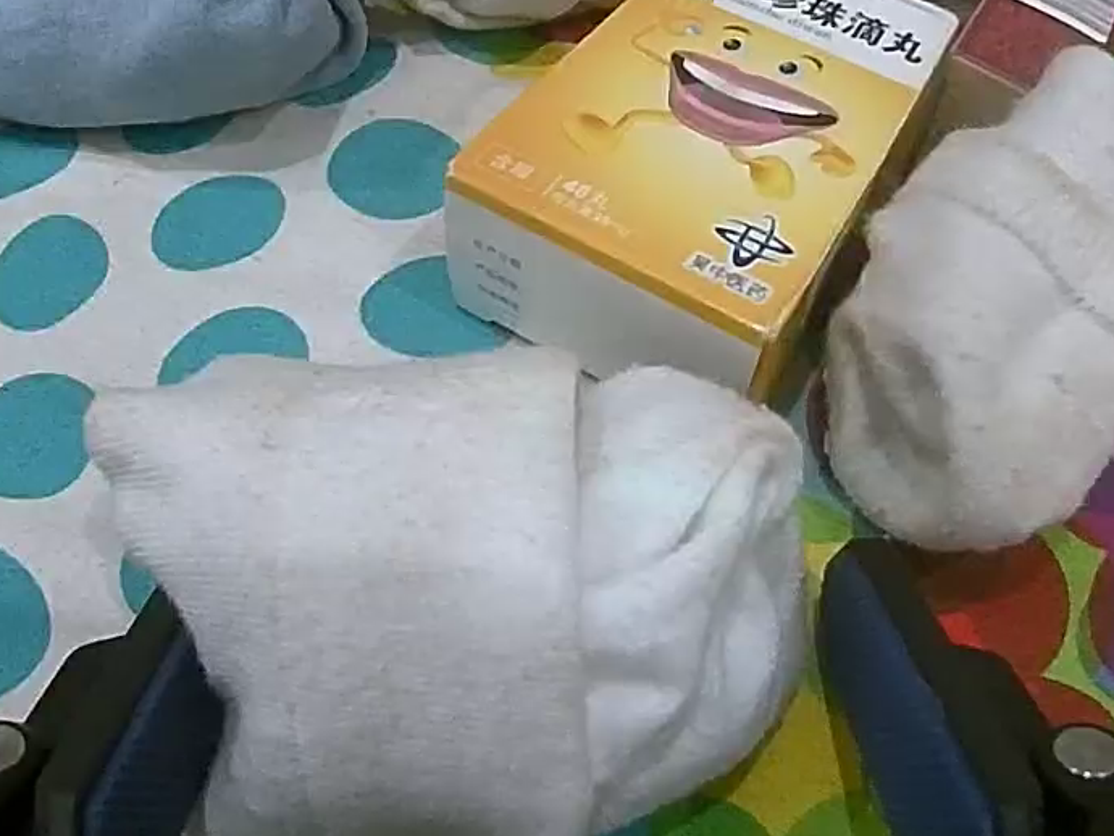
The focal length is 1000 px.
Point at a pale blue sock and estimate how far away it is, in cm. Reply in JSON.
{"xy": [226, 4], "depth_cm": 15.4}
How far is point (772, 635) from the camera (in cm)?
10.0
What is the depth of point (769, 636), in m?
0.100
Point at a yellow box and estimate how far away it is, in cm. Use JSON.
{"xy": [667, 200], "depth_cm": 13.2}
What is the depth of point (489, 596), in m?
0.088
